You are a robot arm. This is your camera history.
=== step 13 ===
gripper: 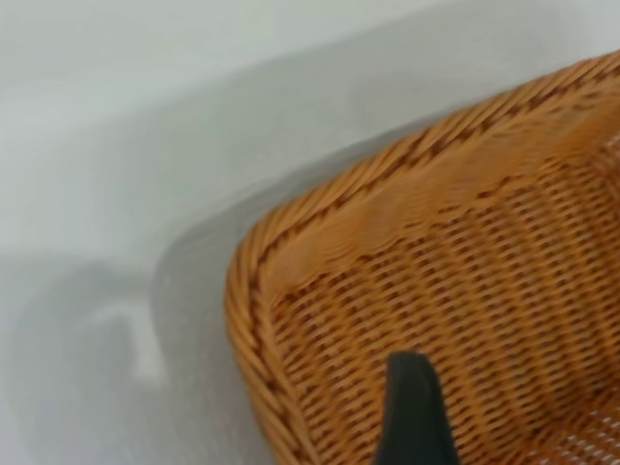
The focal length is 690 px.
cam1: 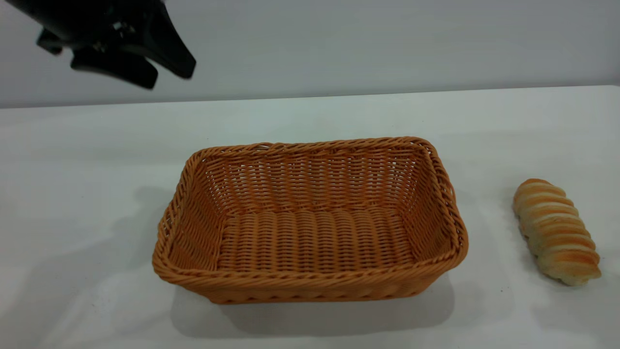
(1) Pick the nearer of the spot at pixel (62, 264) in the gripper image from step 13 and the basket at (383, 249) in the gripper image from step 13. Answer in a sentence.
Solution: Looking at the spot at pixel (62, 264) in the gripper image from step 13 and the basket at (383, 249) in the gripper image from step 13, what sits nearer the lens is the spot at pixel (62, 264) in the gripper image from step 13.
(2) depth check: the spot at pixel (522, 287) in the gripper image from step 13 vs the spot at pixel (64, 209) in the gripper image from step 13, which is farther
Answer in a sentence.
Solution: Comparing how far the spot at pixel (522, 287) in the gripper image from step 13 and the spot at pixel (64, 209) in the gripper image from step 13 are from the camera, the farther is the spot at pixel (522, 287) in the gripper image from step 13.
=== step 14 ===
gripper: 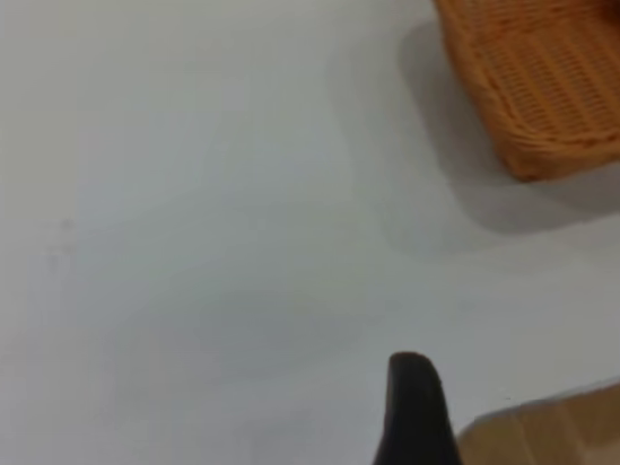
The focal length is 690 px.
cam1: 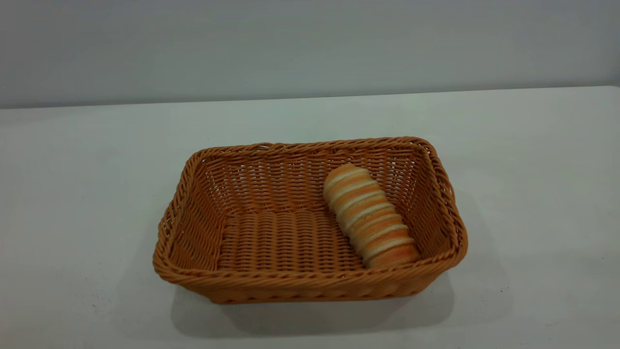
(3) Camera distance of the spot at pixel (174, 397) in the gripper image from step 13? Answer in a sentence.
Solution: Relative to the camera, the spot at pixel (174, 397) in the gripper image from step 13 sits at a depth of 0.284 meters.
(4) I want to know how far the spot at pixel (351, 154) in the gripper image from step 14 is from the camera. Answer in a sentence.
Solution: The camera is separated from the spot at pixel (351, 154) in the gripper image from step 14 by 0.507 meters.
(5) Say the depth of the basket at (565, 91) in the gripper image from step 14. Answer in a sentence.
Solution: Relative to the camera, the basket at (565, 91) in the gripper image from step 14 sits at a depth of 0.529 meters.
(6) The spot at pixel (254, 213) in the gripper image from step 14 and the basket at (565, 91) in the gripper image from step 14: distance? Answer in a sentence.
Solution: A straight line from the spot at pixel (254, 213) in the gripper image from step 14 to the basket at (565, 91) in the gripper image from step 14 would be 0.253 meters long.
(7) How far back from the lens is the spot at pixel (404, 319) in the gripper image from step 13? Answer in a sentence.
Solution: The z-distance from the camera to the spot at pixel (404, 319) in the gripper image from step 13 is 0.320 meters.
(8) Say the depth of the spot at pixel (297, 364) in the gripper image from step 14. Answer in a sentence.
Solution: The spot at pixel (297, 364) in the gripper image from step 14 has a depth from the camera of 0.422 meters.
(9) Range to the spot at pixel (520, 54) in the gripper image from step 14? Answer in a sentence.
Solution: The scene depth at the spot at pixel (520, 54) in the gripper image from step 14 is 0.548 meters.
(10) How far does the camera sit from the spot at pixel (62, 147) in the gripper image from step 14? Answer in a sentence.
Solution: The z-distance from the camera to the spot at pixel (62, 147) in the gripper image from step 14 is 0.506 meters.
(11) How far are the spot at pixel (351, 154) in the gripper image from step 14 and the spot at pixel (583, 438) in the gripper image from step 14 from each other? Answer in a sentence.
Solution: The Euclidean distance from the spot at pixel (351, 154) in the gripper image from step 14 to the spot at pixel (583, 438) in the gripper image from step 14 measures 0.241 meters.
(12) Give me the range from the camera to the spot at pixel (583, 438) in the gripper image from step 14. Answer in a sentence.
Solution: The depth of the spot at pixel (583, 438) in the gripper image from step 14 is 0.411 meters.
